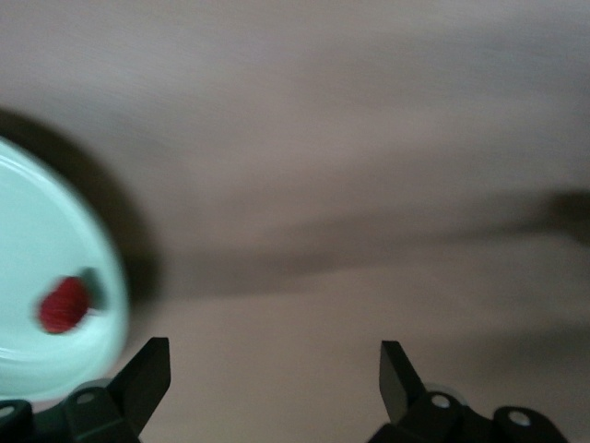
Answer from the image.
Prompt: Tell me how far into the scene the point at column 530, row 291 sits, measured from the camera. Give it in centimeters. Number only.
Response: 23.0

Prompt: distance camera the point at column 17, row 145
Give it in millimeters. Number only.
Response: 205

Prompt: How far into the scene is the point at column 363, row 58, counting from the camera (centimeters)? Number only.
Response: 18.1

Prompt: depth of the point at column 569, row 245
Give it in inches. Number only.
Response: 8.5

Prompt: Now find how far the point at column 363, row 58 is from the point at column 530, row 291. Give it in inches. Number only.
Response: 7.1

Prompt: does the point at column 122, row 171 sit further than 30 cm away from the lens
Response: Nope.

